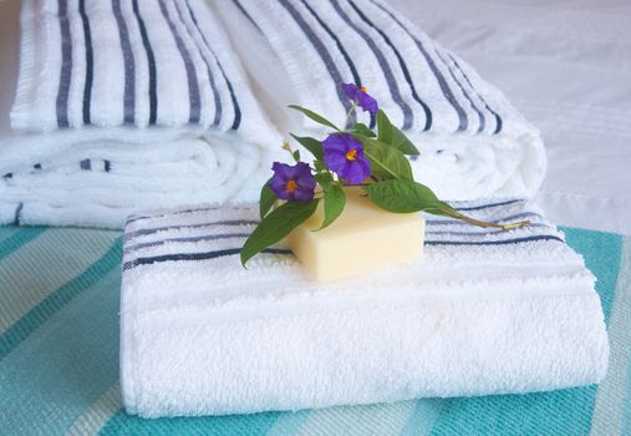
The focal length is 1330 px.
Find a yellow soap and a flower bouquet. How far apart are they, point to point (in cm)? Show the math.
Yellow soap: pixel (357, 239), depth ~ 79.7 cm
Flower bouquet: pixel (345, 171), depth ~ 79.6 cm
Offset in the image plane ~ 4.2 cm
Depth offset = 79.7 - 79.6 = 0.1 cm
Straight-line distance = sqrt(offset in the image plane**2 + depth offset**2) = sqrt(4.2**2 + 0.1**2) = 4.2 cm
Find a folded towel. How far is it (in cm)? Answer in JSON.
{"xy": [349, 320], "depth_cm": 79.2}
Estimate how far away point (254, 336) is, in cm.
78.3
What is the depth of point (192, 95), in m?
1.02
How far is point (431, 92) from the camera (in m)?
1.07
